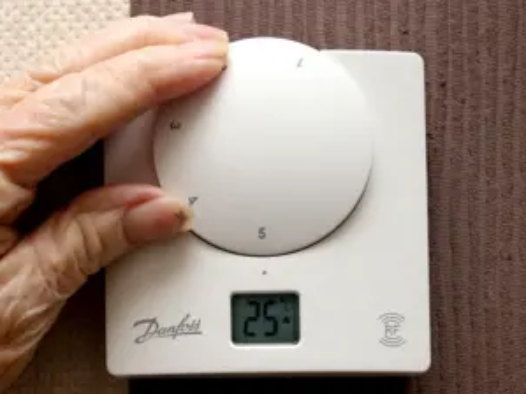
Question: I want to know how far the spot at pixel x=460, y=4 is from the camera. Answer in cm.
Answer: Roughly 47.0 centimeters from the viewpoint.

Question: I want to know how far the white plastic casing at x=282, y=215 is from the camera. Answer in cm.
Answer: Roughly 43.8 centimeters from the viewpoint.

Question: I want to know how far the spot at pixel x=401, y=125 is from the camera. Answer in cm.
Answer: Roughly 44.5 centimeters from the viewpoint.

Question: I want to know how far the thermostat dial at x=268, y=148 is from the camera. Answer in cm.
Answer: Roughly 43.4 centimeters from the viewpoint.

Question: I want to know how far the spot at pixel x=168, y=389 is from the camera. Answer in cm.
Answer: Roughly 46.2 centimeters from the viewpoint.

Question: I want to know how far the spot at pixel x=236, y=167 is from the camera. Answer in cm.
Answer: Roughly 43.5 centimeters from the viewpoint.

